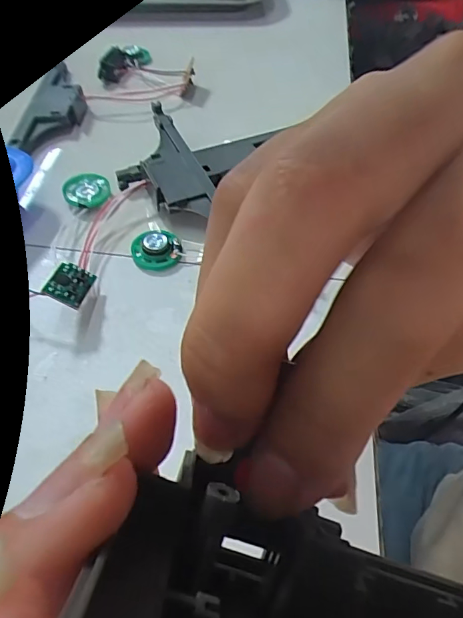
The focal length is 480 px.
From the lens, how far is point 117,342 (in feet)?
0.758

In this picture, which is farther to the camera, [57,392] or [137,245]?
[137,245]

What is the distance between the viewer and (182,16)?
1.532ft

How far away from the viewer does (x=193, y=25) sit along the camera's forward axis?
0.476 m

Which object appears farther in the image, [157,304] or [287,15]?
[287,15]

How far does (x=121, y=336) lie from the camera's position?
9.17 inches

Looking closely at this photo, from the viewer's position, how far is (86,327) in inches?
9.30

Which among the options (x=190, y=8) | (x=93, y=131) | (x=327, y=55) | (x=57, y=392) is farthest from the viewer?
(x=327, y=55)

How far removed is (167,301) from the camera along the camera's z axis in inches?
9.75

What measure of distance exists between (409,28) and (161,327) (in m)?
0.918

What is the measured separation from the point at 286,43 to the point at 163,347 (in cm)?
42.4

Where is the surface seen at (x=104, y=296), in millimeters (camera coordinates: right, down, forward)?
(-66, -6, 249)

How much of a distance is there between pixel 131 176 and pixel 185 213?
49 mm

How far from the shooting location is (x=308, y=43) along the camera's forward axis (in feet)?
1.717

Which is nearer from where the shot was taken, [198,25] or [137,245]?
[137,245]

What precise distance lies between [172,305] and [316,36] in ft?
1.388

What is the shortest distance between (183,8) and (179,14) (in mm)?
12

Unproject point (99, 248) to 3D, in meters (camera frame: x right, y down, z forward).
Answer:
(-0.073, -0.033, 0.267)

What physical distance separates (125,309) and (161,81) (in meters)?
0.235

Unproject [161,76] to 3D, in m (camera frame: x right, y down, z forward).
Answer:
(-0.056, -0.187, 0.387)

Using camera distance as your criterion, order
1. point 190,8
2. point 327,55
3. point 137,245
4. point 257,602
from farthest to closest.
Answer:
point 327,55, point 190,8, point 137,245, point 257,602

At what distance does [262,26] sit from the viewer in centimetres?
47.3

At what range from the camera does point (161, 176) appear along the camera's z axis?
0.924ft
